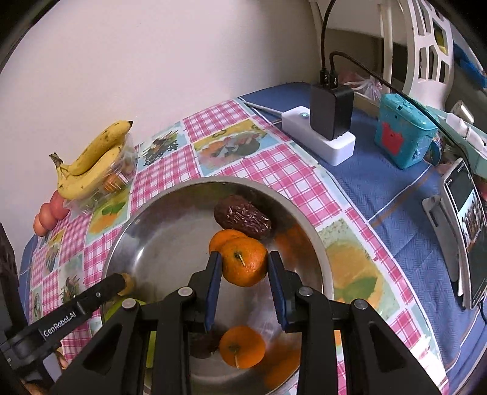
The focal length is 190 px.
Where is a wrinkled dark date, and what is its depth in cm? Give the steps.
Location: (242, 217)
Edge pixels: (215, 206), (271, 225)
Size in the image = √((271 − 215)² + (225 − 206)²) = 59 px
Real size ≈ 5.6 cm
Depth = focal length × real size / size in the image = 190 × 5.6 / 59 = 18.0 cm
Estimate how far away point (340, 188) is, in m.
0.190
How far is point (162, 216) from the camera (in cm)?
21.0
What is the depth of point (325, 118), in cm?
18.7
